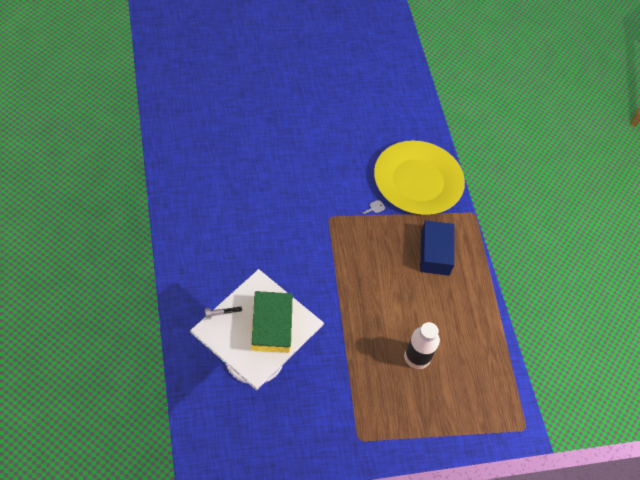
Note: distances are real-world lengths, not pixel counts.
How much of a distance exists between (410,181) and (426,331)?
0.406 meters

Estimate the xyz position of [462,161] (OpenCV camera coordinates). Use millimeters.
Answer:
(471, -260, 3004)

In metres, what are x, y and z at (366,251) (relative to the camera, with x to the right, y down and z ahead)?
(0.090, 0.022, 1.748)

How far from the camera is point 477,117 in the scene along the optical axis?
311.6cm

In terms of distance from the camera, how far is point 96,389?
8.000 ft

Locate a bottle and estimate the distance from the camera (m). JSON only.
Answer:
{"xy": [422, 346], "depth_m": 1.560}

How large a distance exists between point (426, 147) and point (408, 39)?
32.5 centimetres

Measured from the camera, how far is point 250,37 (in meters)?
2.022

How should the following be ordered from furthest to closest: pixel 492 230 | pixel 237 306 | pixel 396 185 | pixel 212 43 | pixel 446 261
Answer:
pixel 492 230 > pixel 212 43 > pixel 396 185 > pixel 446 261 > pixel 237 306

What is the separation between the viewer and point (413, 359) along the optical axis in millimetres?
1602

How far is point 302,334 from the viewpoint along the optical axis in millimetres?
1504

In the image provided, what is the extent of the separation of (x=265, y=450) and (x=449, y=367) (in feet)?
1.201

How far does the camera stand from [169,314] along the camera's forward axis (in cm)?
163.0

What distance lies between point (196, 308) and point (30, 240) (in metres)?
1.204

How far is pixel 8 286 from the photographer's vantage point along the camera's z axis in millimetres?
2575

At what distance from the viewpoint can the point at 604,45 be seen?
3.379 m

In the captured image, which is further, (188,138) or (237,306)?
(188,138)

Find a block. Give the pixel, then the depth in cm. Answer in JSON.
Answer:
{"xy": [437, 248], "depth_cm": 172.1}

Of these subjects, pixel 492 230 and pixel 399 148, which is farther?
pixel 492 230
